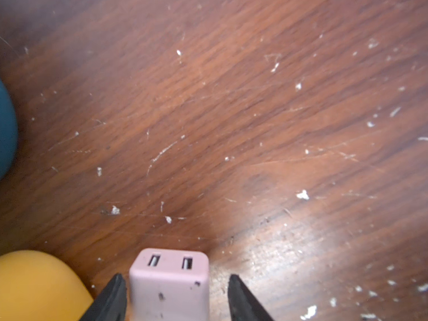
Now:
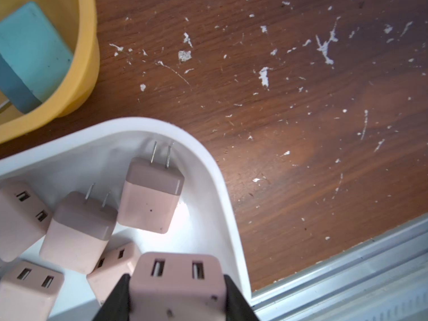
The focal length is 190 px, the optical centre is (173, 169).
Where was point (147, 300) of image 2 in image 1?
moved
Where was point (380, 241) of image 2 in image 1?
out of view
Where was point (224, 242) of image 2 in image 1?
out of view
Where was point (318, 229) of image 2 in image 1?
out of view
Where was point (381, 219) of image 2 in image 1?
out of view
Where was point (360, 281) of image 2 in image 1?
out of view
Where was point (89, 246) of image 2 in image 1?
out of view
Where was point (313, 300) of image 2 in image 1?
out of view
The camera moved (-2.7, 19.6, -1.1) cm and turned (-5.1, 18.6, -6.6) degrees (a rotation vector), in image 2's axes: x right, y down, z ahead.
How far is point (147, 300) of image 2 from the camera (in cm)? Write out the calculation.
In image 1: it moved, so can't triangulate
Depth by eye ≈ 7.3 cm
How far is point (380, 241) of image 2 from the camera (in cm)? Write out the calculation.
In image 1: out of view, so can't triangulate
Depth by eye ≈ 22.0 cm
